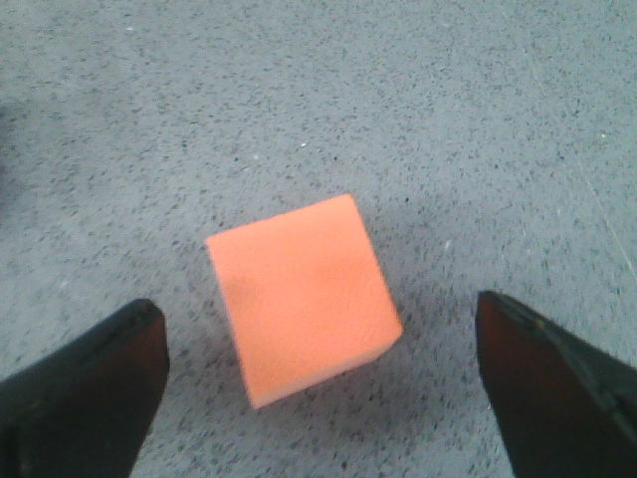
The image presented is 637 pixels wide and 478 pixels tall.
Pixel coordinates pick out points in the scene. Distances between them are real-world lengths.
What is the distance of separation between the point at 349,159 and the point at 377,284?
10.9 centimetres

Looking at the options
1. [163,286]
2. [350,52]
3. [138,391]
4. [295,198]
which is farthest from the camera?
[350,52]

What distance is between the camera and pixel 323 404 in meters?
0.22

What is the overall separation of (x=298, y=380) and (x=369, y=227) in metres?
0.11

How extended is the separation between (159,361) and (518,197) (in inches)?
8.86

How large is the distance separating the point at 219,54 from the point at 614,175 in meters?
0.24

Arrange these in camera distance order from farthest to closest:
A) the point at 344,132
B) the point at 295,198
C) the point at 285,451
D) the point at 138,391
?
the point at 344,132
the point at 295,198
the point at 285,451
the point at 138,391

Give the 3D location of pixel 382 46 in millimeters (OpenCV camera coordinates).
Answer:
(40, -107, 309)

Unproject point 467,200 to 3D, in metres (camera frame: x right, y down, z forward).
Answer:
(0.081, -0.009, 0.269)

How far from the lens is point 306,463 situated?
20.8 cm

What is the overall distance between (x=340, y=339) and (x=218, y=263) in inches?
2.02

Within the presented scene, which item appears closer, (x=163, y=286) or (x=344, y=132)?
(x=163, y=286)

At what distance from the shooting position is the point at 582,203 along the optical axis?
27.5 cm

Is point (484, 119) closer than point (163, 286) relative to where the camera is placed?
No

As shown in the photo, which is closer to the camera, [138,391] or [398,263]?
[138,391]

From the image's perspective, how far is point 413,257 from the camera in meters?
0.25

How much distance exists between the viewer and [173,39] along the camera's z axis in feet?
0.97

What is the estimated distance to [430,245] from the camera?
255mm

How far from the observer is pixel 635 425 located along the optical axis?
0.07m

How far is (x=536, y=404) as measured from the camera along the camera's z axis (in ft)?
0.29

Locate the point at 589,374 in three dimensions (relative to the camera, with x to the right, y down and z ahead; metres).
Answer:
(0.041, 0.024, 0.075)

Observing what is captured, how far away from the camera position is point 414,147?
28.0cm

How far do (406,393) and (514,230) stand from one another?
0.11 meters
